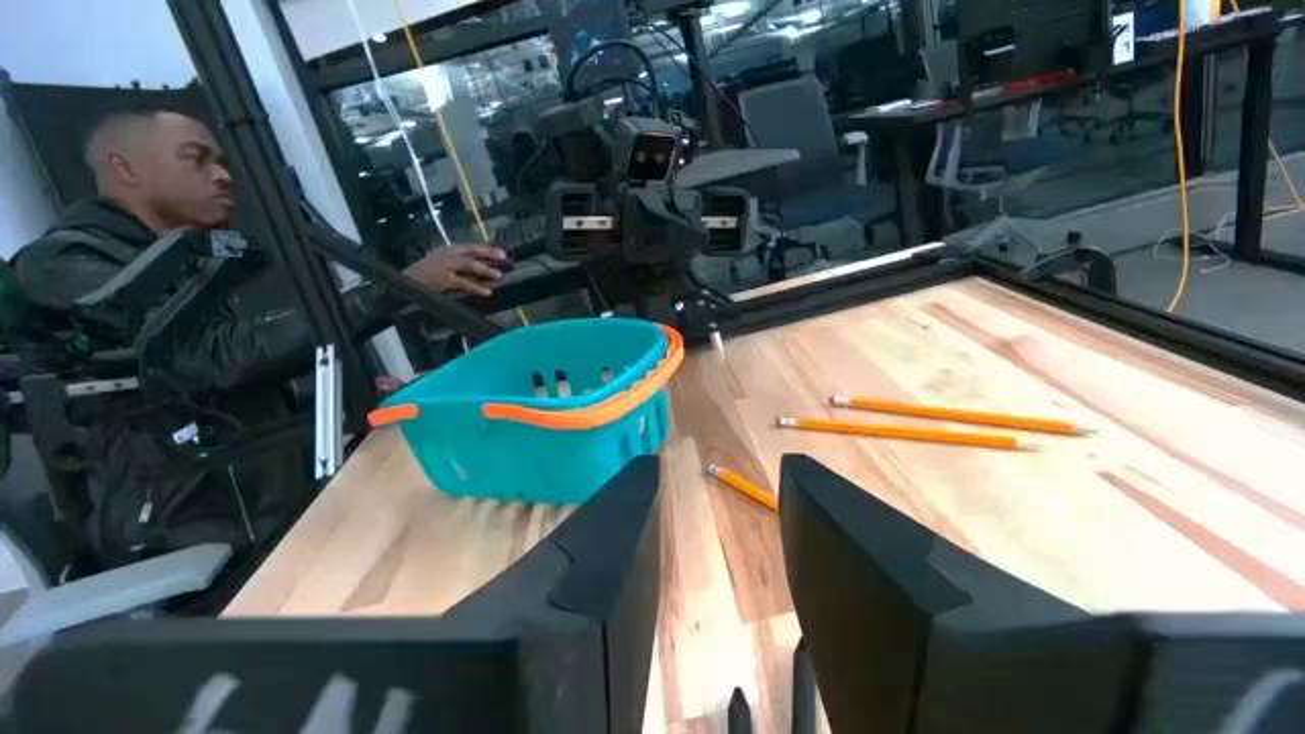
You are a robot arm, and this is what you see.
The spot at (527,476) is 3.5 cm above the work surface.
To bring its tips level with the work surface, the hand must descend 19.8 cm.
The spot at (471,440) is 7.1 cm above the work surface.
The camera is 25.5 cm above the work surface.
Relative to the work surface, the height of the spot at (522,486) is 2.5 cm.
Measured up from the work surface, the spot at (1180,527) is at 0.0 cm.
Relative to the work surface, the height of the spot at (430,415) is 9.5 cm.
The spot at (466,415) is 9.4 cm above the work surface.
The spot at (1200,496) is 0.0 cm above the work surface.
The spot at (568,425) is 8.3 cm above the work surface.
